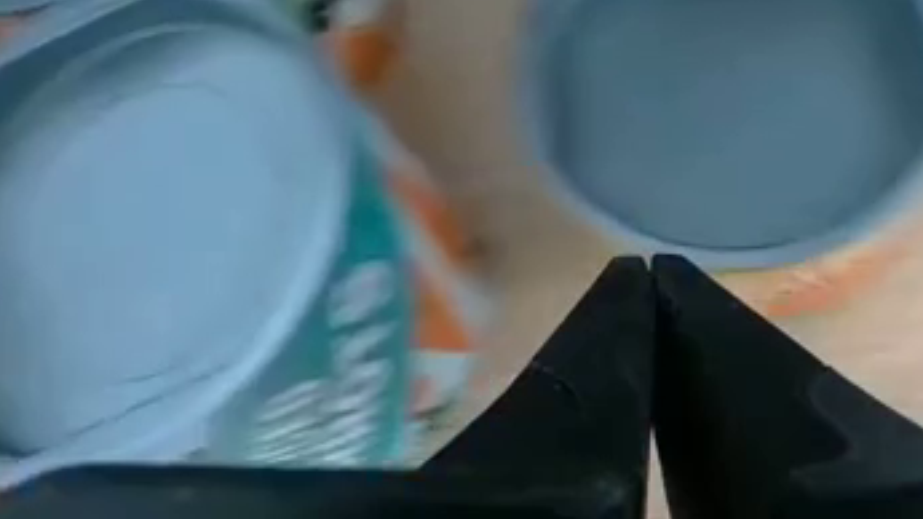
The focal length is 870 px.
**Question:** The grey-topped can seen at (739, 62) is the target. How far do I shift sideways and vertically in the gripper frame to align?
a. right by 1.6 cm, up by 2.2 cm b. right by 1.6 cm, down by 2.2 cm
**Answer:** a. right by 1.6 cm, up by 2.2 cm

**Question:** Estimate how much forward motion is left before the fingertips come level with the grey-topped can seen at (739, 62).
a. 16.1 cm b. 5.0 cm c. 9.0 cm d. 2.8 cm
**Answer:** d. 2.8 cm

